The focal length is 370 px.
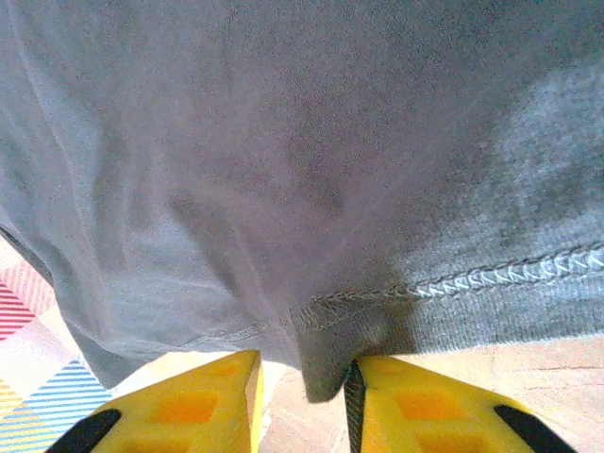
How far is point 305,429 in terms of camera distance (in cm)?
21.1

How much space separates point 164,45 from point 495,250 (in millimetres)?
102

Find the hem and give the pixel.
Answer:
(471, 279)

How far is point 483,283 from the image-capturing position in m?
0.079

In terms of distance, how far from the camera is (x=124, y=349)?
243mm

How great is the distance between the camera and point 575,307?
0.246 ft

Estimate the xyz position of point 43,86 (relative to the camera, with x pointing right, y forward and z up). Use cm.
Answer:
(-9.6, 13.9, 5.4)

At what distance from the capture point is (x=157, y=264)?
152 millimetres

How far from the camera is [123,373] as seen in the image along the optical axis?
282mm

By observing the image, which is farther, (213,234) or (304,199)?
(213,234)

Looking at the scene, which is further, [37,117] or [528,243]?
[37,117]

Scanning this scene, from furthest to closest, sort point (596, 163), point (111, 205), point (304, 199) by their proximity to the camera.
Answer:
point (111, 205)
point (304, 199)
point (596, 163)

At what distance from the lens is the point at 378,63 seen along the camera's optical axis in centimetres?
7.8

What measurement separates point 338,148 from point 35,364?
2.126ft

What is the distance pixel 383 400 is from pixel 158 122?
0.349 ft

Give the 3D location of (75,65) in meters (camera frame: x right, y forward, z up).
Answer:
(-0.078, 0.128, 0.057)

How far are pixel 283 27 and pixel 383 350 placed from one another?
0.080 metres

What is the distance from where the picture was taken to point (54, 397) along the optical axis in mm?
549
